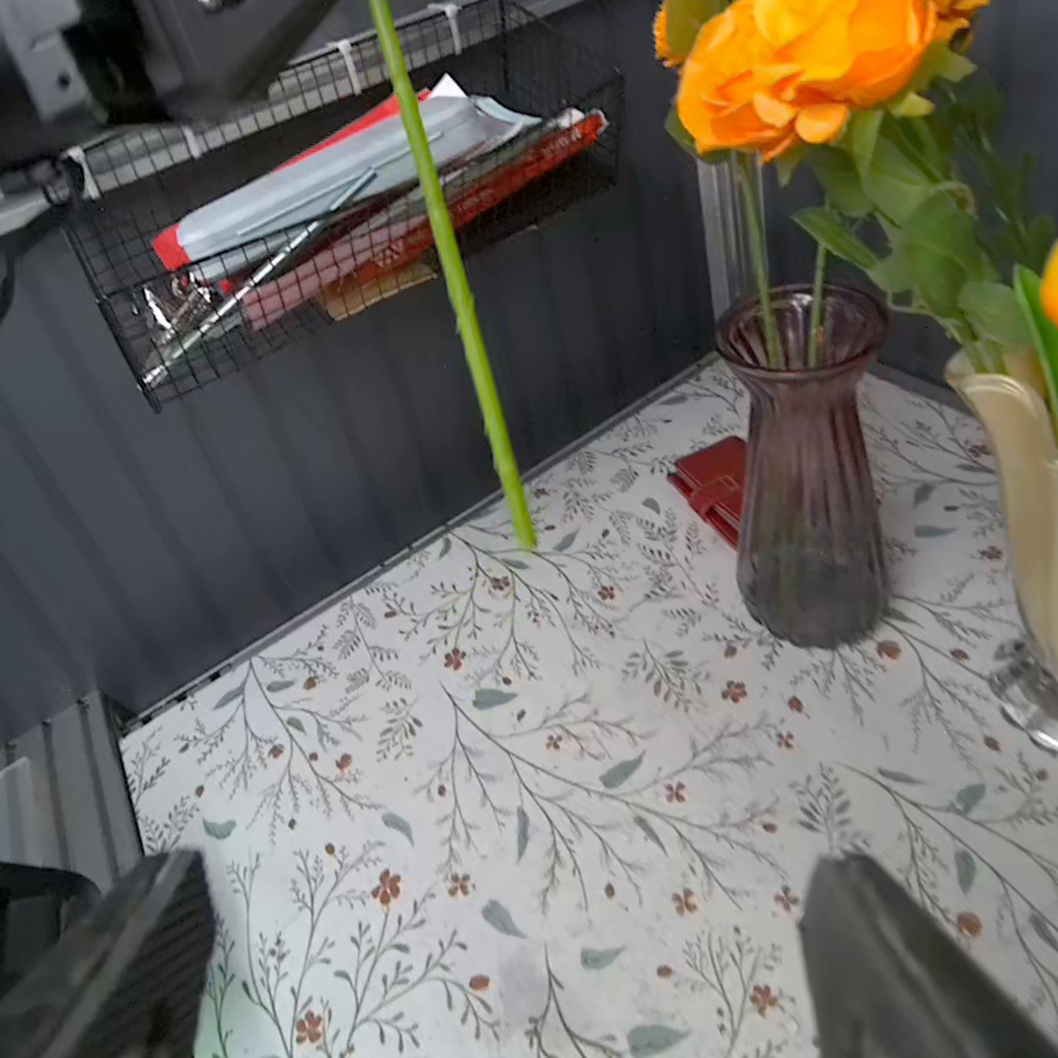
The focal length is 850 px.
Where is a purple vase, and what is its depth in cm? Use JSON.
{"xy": [809, 525], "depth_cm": 52.5}
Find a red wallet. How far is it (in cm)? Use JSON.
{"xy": [707, 477], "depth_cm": 72.0}
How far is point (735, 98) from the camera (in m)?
0.361
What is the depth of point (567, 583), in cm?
69.0
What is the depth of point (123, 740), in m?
0.666
